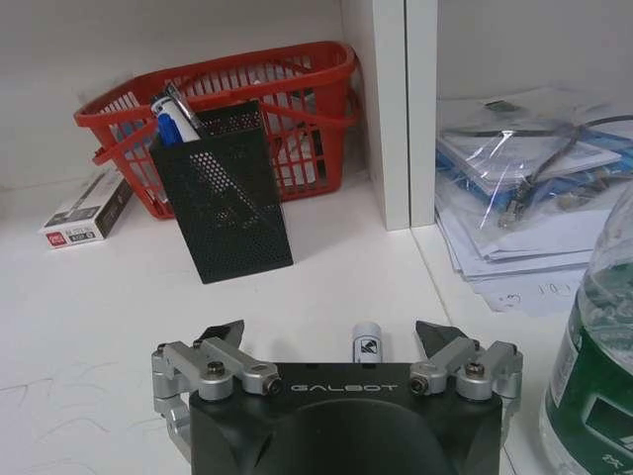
1. Could you estimate how far the pen at <366, 342> is from the camera?
20.8 centimeters
2. delta depth point <356, 165> vs point <191, 166>?
18.1 centimeters
3. Work out how far point <214, 198> is from the camera's viewpoint.
26.1 centimeters
4. From where the camera stands, is point <140, 94> or point <172, 172> closer?
Point <172, 172>
5. depth from camera for point <528, 366>
19.9 centimeters
6. Let me know the depth of point <452, 138>.
32.2 centimeters
